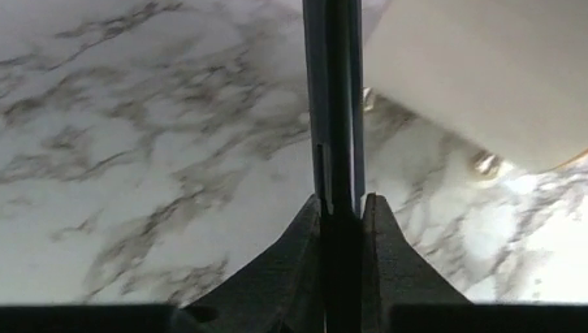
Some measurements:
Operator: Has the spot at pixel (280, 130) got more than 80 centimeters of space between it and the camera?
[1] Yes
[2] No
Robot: 2
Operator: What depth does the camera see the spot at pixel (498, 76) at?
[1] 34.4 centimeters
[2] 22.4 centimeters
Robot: 1
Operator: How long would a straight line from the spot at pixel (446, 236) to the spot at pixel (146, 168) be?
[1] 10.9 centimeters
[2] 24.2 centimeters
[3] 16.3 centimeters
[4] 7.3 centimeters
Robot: 2
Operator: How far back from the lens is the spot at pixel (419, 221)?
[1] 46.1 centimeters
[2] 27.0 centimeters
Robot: 1
